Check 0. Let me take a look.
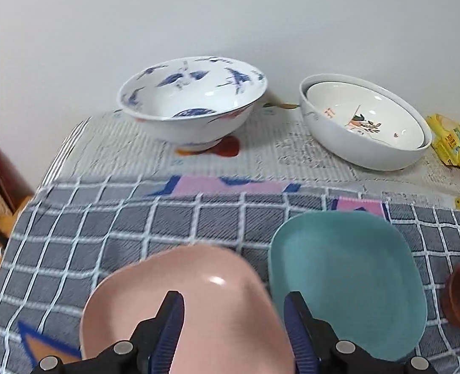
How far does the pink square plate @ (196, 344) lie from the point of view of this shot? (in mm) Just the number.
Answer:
159
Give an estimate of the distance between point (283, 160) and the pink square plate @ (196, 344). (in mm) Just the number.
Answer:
231
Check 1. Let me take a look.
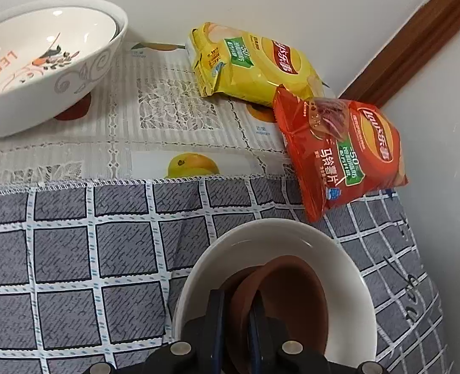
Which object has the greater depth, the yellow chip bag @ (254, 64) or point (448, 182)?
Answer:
point (448, 182)
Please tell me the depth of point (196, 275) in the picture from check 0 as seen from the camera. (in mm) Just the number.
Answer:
183
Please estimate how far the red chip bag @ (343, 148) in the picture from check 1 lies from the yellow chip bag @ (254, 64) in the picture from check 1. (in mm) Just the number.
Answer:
121
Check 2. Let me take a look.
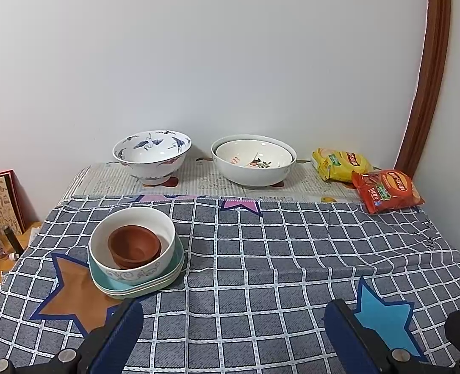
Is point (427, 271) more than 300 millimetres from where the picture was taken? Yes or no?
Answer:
yes
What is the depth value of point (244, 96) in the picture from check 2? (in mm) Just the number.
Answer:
634
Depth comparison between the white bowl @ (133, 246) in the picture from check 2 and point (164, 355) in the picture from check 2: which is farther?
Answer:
white bowl @ (133, 246) in the picture from check 2
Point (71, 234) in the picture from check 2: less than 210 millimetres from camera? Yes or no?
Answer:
no
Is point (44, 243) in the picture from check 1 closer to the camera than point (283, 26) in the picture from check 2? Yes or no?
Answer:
yes
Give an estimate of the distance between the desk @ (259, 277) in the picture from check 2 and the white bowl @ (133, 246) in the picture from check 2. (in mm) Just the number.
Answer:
183
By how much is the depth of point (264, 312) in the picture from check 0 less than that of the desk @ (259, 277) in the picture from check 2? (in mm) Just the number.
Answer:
188
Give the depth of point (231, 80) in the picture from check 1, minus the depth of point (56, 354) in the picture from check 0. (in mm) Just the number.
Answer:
94
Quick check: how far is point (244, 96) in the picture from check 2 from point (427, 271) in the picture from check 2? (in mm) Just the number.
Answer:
568
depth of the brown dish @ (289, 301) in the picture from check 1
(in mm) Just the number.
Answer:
125
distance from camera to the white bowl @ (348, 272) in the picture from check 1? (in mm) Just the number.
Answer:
142
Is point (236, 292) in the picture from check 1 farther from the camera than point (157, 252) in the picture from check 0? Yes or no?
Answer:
no
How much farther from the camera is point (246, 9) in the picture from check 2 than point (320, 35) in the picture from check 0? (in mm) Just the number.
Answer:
182
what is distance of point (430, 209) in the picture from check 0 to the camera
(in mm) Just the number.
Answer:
260
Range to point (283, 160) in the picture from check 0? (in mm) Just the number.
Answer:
316
